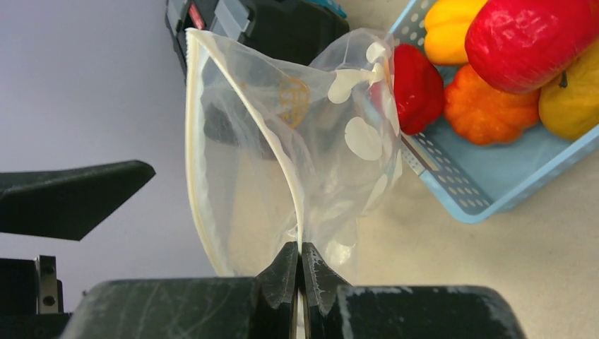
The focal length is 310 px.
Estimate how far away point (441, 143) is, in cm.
35.9
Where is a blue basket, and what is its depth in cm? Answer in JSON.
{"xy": [481, 179], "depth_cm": 32.2}
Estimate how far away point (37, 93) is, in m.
0.52
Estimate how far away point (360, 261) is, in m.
0.44
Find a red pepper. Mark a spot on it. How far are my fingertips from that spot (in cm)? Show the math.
Where the fingertips would meet: at (300, 248), depth ≈ 14.6 cm
Red pepper: at (419, 93), depth ≈ 29.2 cm
Ahead = object depth - fingertip depth = 29.2 - 14.6 = 14.6 cm
Right of the fingertips ≈ 11.2 cm
Down from the fingertips ≈ -11.2 cm
Total distance = √(ahead² + right² + down²) = √(14.6² + 11.2² + (-11.2)²) = 21.5 cm
